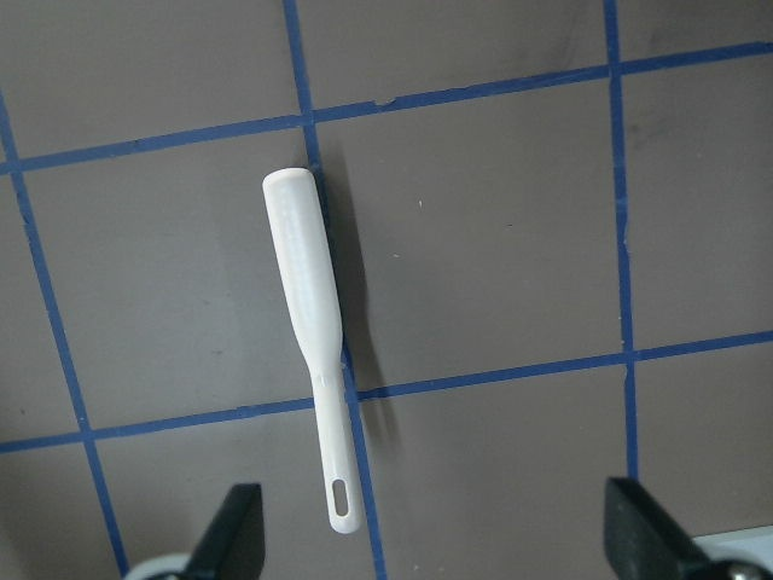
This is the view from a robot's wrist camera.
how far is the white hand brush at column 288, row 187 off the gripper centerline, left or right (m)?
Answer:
0.09 meters left.
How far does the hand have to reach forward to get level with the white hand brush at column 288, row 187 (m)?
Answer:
0.25 meters.
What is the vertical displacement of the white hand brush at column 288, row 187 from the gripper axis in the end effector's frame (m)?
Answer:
0.11 meters up.
